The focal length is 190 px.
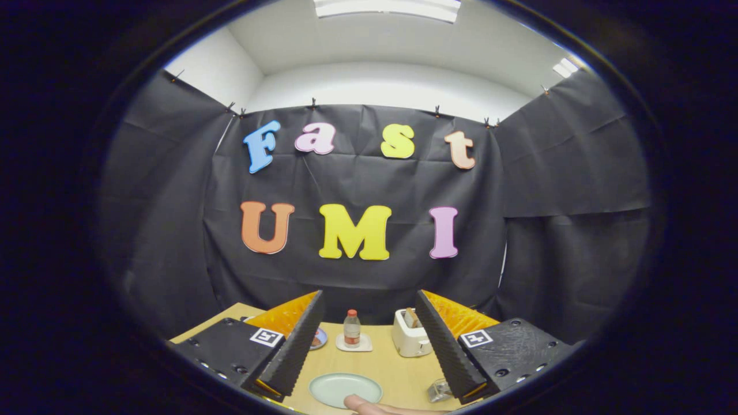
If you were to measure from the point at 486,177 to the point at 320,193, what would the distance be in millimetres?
938

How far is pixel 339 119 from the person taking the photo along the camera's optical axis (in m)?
0.94

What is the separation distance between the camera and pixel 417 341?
0.43 m

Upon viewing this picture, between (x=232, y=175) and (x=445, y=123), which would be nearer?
(x=232, y=175)

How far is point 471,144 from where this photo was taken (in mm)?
957

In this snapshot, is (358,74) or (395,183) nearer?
(395,183)

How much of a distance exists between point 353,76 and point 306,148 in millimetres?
821

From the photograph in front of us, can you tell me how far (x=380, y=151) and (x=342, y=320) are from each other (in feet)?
3.44

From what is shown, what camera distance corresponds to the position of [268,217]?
843 mm

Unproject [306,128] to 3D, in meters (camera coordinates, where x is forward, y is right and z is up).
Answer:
(0.908, -0.388, 0.553)

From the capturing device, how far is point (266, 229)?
0.83 metres

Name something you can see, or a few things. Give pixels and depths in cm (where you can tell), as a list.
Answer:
- plate [345,388]
- toaster [411,339]: 43.9 cm
- bottle [351,328]: 50.8 cm
- holder [439,389]
- bench [398,363]

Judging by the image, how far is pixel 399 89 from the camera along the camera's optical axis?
40.01 inches

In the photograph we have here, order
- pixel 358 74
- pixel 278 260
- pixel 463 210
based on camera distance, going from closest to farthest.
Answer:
pixel 278 260, pixel 463 210, pixel 358 74

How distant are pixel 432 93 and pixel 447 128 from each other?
0.39m

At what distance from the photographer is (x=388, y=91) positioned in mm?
1009

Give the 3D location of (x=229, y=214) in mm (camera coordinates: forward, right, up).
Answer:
(800, -804, -14)

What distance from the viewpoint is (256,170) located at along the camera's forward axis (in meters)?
0.86
